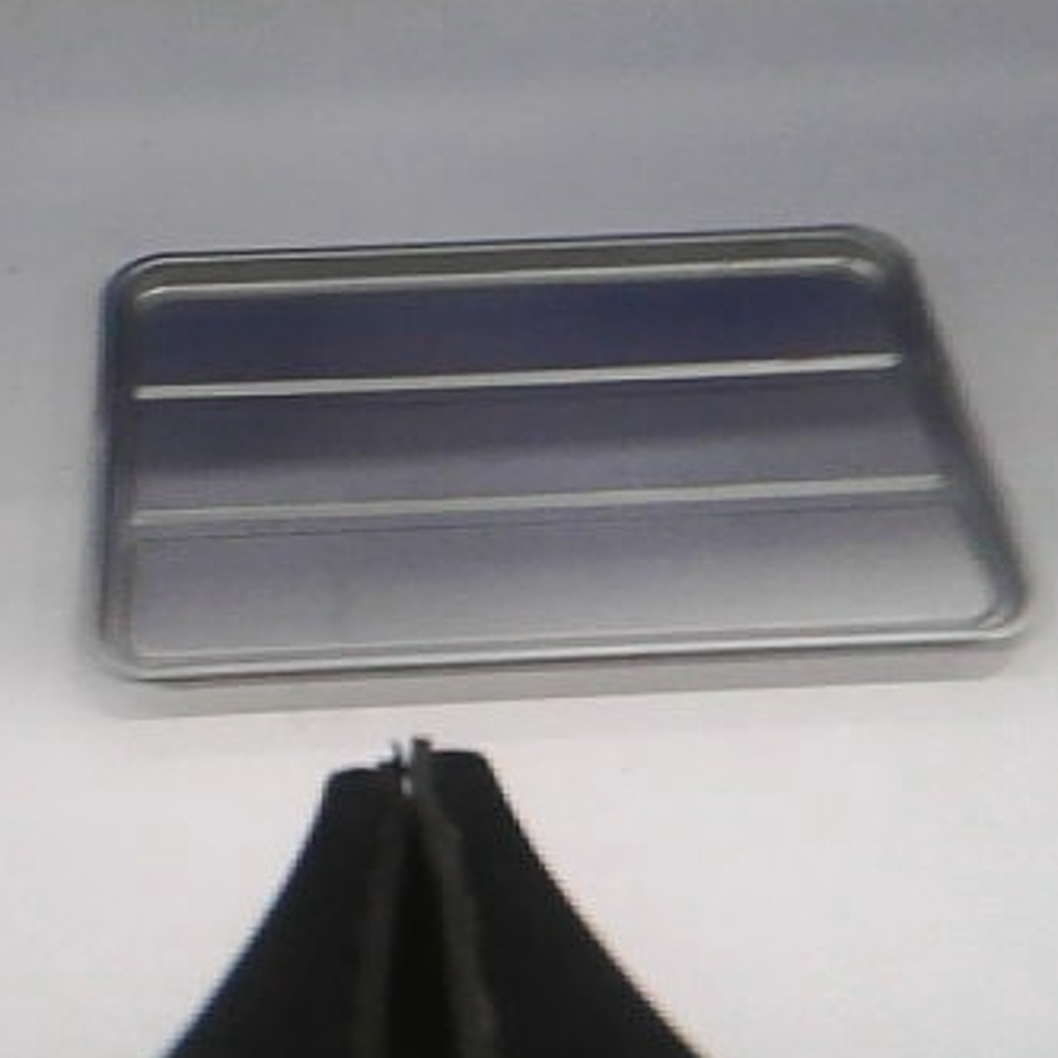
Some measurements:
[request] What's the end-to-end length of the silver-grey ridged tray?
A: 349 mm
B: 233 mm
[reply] B
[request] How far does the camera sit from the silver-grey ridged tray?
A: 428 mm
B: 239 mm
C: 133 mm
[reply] A
